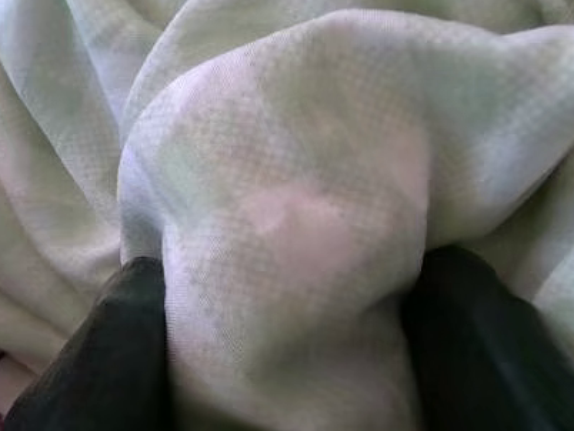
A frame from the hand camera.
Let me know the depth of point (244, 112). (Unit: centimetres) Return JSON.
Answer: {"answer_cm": 6.9}
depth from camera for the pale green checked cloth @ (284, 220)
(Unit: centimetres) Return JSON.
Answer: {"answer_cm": 6.6}
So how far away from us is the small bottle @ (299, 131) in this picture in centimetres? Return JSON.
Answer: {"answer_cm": null}
